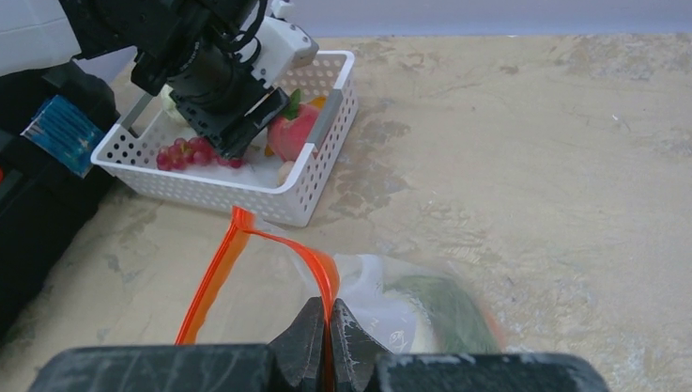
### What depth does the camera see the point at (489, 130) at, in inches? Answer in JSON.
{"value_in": 18.6}

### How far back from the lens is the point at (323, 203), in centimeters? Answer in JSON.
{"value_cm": 47.2}

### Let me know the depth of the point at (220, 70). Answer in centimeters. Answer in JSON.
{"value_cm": 34.9}

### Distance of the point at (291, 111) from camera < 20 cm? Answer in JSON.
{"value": false}

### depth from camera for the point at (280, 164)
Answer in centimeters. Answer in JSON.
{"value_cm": 51.9}

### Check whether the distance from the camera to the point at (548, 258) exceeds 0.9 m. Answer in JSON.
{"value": false}

